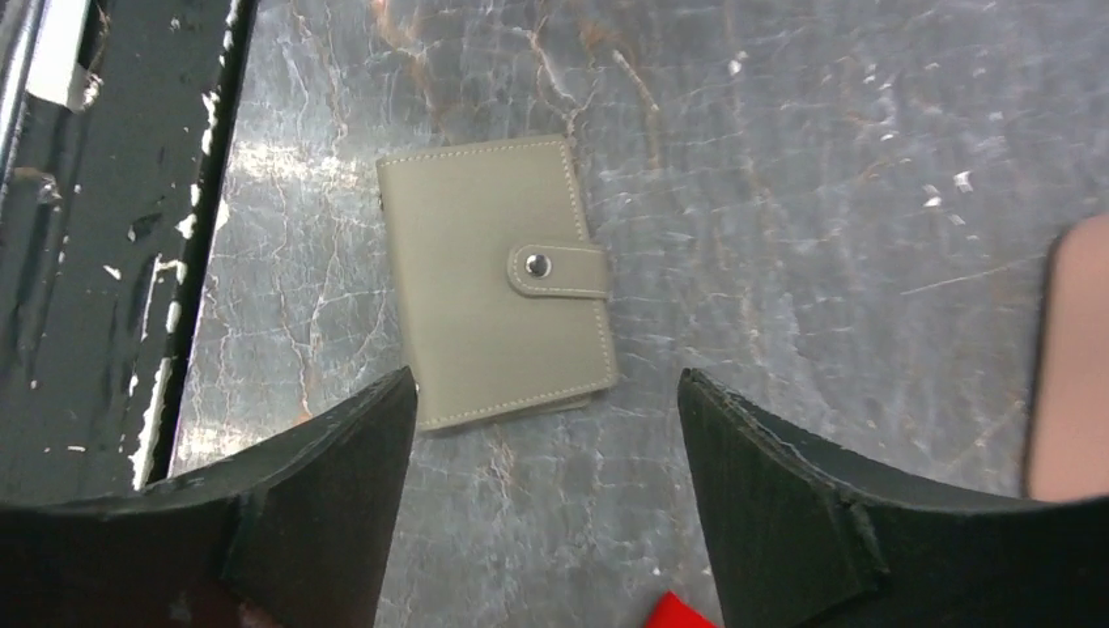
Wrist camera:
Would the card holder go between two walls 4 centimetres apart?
No.
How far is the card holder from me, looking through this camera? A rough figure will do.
Roughly 22 centimetres from the viewpoint.
